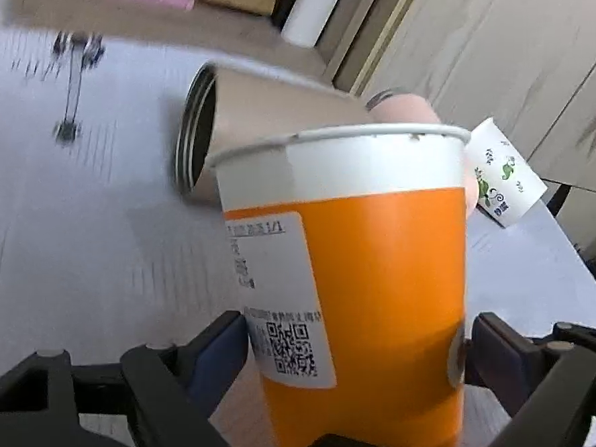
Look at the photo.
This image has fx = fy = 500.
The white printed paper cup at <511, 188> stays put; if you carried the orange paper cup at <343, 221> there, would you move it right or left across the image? right
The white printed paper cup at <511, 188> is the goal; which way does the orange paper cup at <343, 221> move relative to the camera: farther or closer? farther
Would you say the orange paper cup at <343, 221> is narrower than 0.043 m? no
